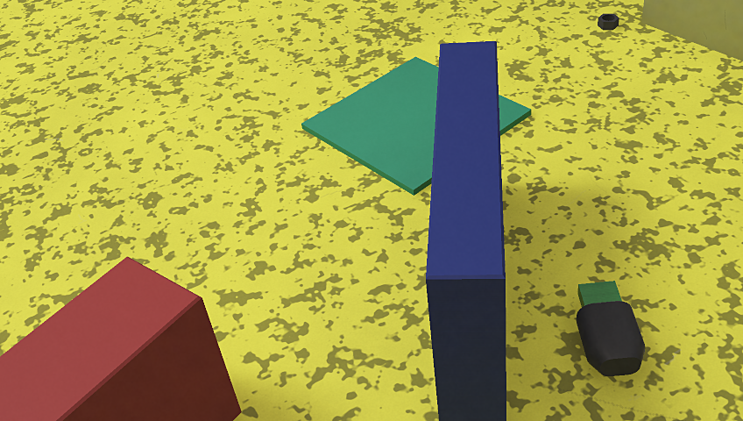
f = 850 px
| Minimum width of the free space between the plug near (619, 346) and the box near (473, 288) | 2.6 cm |
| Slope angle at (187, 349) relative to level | 90 degrees |
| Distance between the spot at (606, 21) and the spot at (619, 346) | 23.3 cm |
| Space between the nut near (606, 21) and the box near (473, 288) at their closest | 14.2 cm |
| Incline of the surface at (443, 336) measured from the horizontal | 90 degrees |
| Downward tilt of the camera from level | 40 degrees |
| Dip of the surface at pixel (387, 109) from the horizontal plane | 0 degrees |
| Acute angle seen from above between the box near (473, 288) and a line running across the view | 85 degrees |
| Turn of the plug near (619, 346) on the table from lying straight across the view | 88 degrees |
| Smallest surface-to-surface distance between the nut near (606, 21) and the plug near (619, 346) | 20.0 cm |
